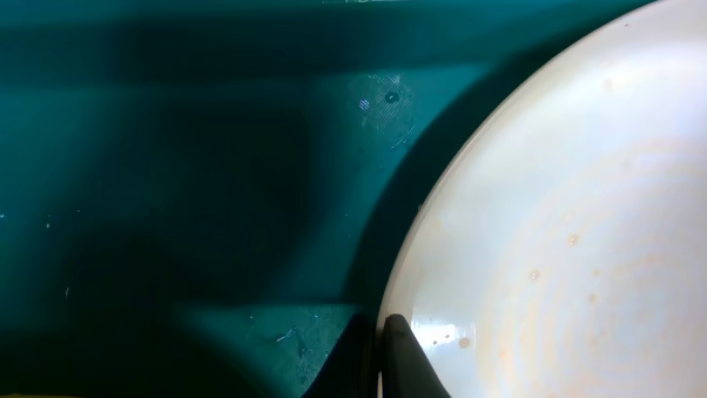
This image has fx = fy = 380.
[INFO] lateral correction for the white plate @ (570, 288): right
[INFO] the white plate z distance from camera (inches): 5
